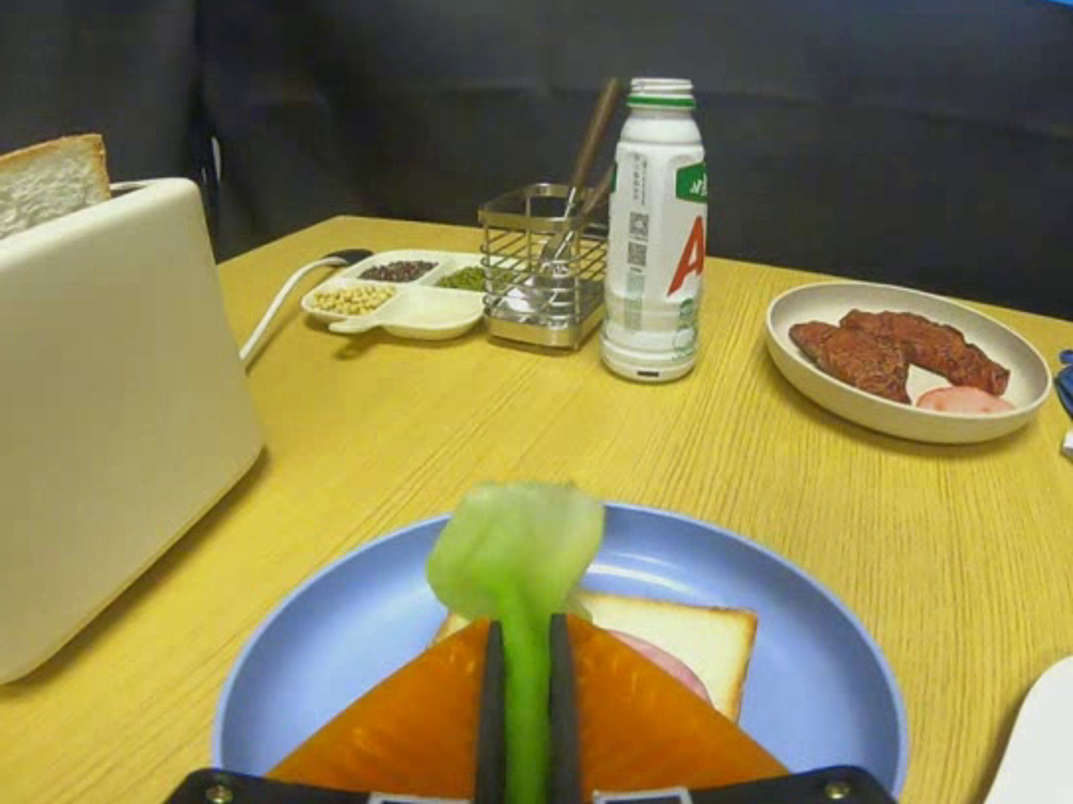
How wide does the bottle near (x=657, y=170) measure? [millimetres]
56 mm
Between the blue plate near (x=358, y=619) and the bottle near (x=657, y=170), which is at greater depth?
The bottle
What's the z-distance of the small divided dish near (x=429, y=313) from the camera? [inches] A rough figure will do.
19 in
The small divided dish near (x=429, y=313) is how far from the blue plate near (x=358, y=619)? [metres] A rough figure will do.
0.31 m
